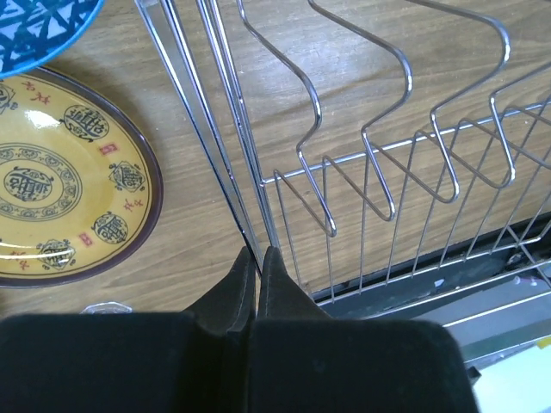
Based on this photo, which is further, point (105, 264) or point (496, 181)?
point (496, 181)

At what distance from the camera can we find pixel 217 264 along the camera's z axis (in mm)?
300

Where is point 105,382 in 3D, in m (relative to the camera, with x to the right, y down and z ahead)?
(-0.015, 0.015, 0.030)

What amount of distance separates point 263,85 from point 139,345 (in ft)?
0.666

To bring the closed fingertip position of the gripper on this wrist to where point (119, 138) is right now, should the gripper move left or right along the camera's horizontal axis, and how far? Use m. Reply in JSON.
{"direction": "left", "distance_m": 0.086}

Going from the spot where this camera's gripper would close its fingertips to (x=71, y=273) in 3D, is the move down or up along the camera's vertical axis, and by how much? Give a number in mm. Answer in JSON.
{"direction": "down", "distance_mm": 25}

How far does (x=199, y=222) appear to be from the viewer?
0.864ft

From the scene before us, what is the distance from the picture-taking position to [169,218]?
251 mm

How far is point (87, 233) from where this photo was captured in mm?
229

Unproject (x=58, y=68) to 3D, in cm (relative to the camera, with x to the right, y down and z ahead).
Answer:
(-11.1, -7.2, 16.9)

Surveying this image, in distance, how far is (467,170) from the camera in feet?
1.111

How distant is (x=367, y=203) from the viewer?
31.0 centimetres

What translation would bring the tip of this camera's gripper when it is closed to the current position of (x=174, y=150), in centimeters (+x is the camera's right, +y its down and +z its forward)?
(-6.1, -5.8, 7.0)

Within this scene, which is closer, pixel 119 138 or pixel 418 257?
pixel 119 138

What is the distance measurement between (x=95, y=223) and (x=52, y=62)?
103 millimetres

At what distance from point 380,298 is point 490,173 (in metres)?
0.200

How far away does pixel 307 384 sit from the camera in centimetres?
3.0

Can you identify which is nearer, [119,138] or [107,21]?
[107,21]

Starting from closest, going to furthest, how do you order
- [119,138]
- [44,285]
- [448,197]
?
[119,138] → [44,285] → [448,197]

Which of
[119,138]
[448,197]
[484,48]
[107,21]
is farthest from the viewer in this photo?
[448,197]

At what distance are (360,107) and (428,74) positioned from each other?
2.28 inches

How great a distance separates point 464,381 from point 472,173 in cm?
36.7

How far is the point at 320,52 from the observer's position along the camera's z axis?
0.696ft

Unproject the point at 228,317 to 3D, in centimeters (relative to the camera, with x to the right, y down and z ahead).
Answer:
(-1.1, 2.3, 7.3)

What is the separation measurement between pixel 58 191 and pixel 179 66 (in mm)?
107

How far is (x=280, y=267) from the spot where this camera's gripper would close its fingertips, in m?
0.035

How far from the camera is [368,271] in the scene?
1.297 ft
